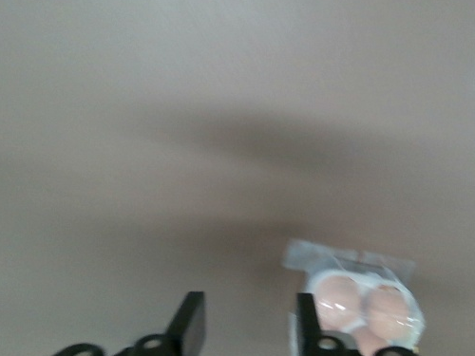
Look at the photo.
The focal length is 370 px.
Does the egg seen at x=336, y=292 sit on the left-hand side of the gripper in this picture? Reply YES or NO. NO
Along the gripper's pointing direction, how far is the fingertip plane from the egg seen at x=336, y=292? It's 16.3 cm.
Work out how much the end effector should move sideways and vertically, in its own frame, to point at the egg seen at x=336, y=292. Shift 6.8 cm right and 5.9 cm down.
